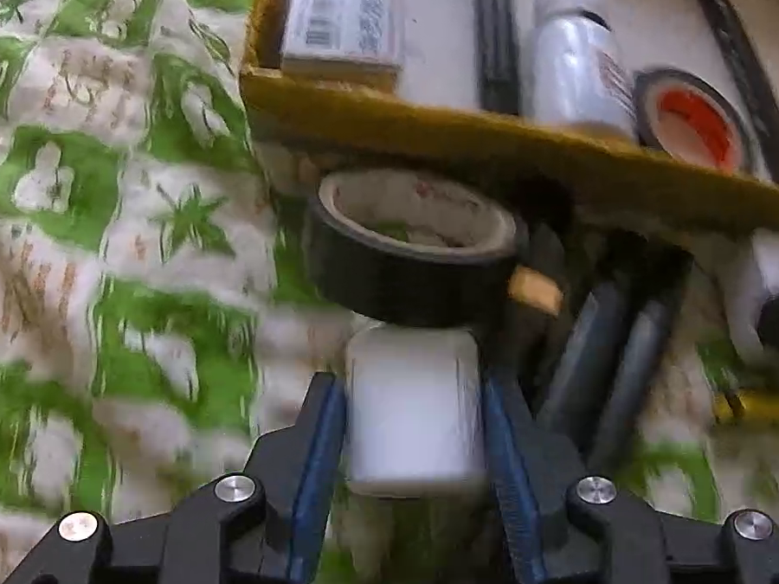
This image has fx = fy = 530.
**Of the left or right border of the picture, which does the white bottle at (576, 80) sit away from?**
left

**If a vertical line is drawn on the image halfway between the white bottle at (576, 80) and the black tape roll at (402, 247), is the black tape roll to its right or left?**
left

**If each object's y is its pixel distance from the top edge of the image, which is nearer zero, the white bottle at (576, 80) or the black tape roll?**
the white bottle

